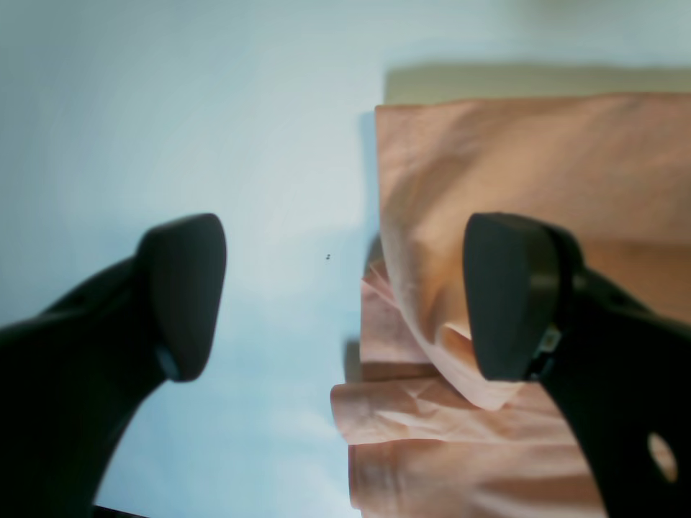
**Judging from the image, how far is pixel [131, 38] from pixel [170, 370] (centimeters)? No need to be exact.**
About 23 centimeters.

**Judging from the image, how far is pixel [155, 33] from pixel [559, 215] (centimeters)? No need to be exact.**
About 23 centimeters.

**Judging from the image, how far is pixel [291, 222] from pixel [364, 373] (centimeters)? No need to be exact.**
About 9 centimeters.

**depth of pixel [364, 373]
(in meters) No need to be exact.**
About 0.21 meters.

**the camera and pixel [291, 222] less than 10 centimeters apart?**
No.

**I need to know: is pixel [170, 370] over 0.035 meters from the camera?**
Yes.

